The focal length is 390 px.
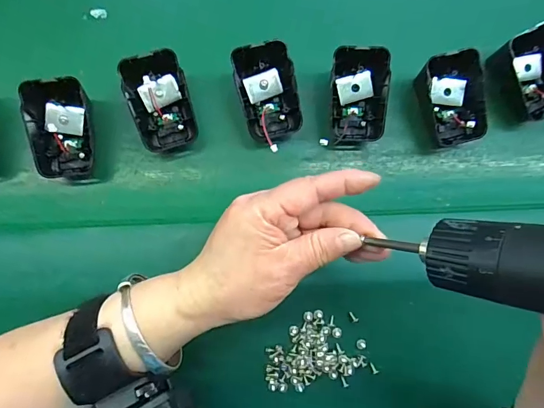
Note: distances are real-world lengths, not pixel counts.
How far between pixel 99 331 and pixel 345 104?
238 mm

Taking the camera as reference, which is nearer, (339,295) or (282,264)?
(282,264)

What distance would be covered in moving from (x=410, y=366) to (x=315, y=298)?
97 millimetres

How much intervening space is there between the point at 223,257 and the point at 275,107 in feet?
0.48

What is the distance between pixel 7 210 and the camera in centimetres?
29.0

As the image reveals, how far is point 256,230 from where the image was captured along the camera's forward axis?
0.21 metres

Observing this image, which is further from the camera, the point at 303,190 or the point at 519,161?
the point at 519,161

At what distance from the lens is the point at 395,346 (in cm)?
32.4

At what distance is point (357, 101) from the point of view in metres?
0.31

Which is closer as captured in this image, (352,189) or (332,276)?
(352,189)

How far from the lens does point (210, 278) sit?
21.5cm

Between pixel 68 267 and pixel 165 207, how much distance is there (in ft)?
0.28

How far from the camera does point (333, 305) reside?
30.4 cm

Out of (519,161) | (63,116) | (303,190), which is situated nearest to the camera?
(303,190)

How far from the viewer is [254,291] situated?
0.21 m

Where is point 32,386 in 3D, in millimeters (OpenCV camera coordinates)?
(-155, 118, 249)

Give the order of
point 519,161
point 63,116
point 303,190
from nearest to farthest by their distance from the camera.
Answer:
point 303,190
point 63,116
point 519,161

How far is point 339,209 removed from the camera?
227 millimetres

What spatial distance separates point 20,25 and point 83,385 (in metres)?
1.01

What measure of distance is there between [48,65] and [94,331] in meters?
0.99

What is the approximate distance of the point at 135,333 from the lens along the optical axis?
221 mm

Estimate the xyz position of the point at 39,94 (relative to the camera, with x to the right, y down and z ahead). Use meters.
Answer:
(-0.169, -0.080, 0.280)

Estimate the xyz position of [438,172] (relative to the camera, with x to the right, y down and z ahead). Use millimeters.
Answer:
(138, -26, 324)
